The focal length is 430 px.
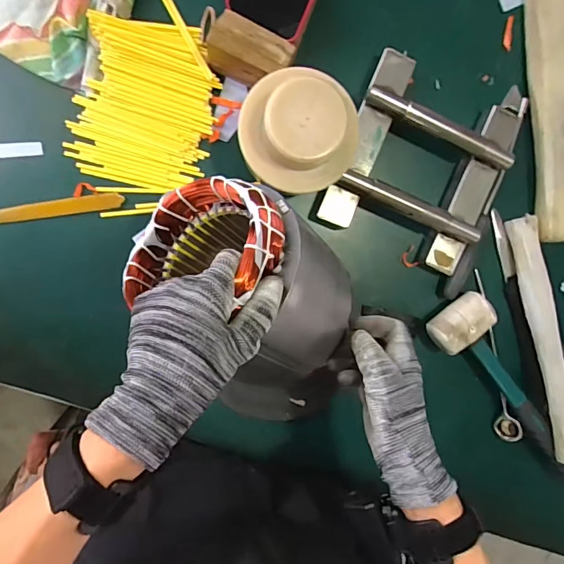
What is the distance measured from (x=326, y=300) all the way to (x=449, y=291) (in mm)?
222

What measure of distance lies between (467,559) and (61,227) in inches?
18.99

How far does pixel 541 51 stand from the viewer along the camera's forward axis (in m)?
0.479

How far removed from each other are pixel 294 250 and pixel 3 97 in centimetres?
36.0

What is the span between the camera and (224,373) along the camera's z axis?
27.4cm

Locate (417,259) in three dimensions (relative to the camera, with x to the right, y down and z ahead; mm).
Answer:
(162, -27, 517)

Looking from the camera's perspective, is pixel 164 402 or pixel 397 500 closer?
pixel 164 402

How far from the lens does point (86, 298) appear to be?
491 millimetres

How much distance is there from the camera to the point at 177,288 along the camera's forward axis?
0.268 metres

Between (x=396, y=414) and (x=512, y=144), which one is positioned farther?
(x=512, y=144)

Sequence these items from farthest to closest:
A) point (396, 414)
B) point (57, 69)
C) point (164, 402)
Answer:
point (57, 69), point (396, 414), point (164, 402)

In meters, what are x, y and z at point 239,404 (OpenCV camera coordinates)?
(-0.048, 0.140, 0.494)

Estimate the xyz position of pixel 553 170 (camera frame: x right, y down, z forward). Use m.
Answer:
(0.313, -0.128, 0.496)

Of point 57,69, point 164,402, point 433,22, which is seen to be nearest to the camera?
point 164,402

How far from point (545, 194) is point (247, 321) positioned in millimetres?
418

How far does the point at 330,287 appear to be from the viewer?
35.8 cm

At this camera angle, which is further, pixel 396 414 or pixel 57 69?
pixel 57 69

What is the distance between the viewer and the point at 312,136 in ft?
1.206

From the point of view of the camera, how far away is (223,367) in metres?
0.272

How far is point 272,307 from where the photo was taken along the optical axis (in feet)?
0.946

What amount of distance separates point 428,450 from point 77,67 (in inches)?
19.28

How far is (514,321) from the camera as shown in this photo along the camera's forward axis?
0.533m

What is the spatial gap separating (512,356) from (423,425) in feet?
0.881
